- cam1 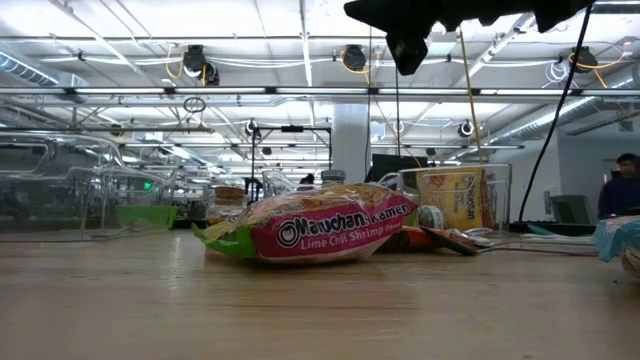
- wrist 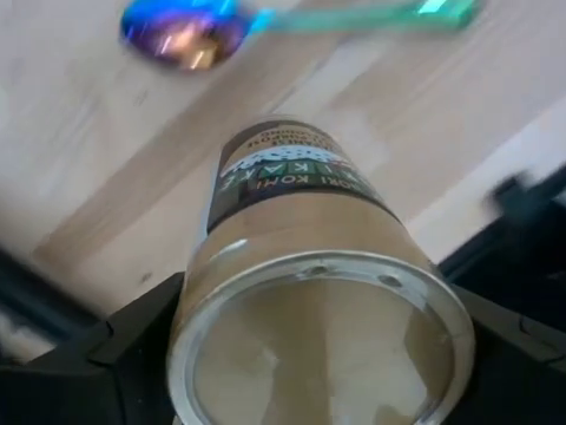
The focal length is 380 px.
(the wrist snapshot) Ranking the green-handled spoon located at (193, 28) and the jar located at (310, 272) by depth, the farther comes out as the green-handled spoon.
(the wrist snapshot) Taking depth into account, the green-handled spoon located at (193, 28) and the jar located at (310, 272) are 13 cm apart.
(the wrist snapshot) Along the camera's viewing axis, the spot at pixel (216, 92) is 18 cm out.
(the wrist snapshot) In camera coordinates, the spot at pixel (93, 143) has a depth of 18 cm.
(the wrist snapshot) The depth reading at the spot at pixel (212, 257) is 7 cm.
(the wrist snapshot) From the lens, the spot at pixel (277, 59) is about 18 cm away.
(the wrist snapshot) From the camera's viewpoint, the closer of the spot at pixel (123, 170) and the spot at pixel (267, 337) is the spot at pixel (267, 337).
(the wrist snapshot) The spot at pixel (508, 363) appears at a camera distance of 7 cm.
